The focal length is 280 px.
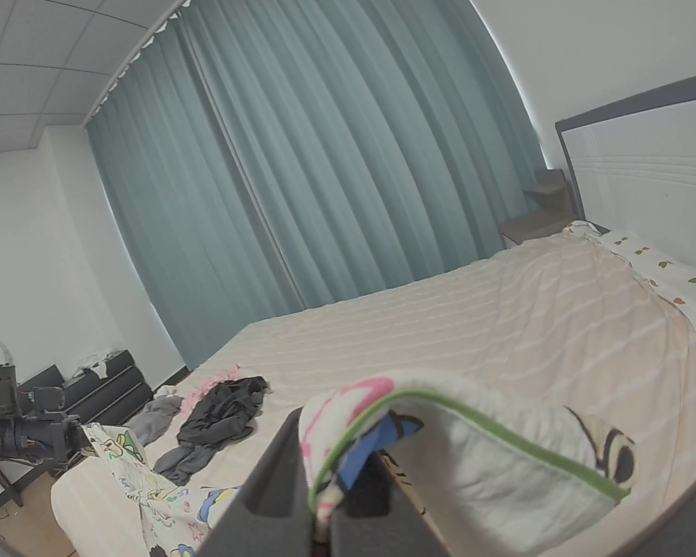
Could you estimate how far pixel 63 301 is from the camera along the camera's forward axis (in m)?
1.838

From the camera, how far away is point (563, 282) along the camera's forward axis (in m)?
0.606

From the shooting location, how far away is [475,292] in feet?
3.236

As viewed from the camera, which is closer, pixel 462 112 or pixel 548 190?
pixel 548 190

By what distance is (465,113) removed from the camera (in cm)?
132.4

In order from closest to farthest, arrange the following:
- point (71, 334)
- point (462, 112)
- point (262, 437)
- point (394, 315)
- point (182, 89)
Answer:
1. point (262, 437)
2. point (394, 315)
3. point (462, 112)
4. point (182, 89)
5. point (71, 334)

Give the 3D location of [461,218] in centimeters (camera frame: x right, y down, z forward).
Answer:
(64.3, -33.0, 152.5)

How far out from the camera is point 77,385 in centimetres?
156.1

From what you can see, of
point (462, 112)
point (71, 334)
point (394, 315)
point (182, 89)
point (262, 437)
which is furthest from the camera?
point (71, 334)

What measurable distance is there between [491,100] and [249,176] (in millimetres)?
1520

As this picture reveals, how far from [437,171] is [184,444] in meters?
1.633

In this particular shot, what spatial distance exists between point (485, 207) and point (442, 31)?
3.284 ft

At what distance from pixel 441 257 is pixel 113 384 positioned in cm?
276.8

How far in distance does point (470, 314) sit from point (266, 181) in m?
1.446

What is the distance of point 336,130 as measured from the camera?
59.20 inches

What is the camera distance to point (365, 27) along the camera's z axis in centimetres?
124.3

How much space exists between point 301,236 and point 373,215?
485 millimetres

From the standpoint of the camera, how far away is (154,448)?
0.724m

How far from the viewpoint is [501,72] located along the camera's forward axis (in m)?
1.178

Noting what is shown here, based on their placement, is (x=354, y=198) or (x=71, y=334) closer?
(x=354, y=198)

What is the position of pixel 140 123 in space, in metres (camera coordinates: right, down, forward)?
(-1.744, -1.322, 1.784)

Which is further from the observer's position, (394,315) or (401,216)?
(401,216)

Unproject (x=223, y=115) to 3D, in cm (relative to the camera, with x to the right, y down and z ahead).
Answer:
(-81.8, -110.1, 159.6)
